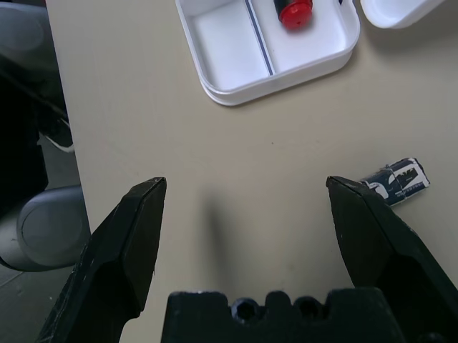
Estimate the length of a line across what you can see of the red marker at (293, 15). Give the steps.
Physical size: about 1.8 cm
Edge pixels: (278, 15), (311, 15)
Size in the image = 311 - 278 = 33 px
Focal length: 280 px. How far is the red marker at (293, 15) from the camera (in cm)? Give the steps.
Depth = focal length * physical size / size in the image = 280 * 1.8 / 33 = 15.3 cm
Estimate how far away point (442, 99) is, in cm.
14.3
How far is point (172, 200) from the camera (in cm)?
15.9
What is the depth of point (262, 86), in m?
0.15
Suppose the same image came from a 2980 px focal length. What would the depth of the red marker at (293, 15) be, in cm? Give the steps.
Depth = focal length * physical size / size in the image = 2980 * 1.8 / 33 = 162.5 cm
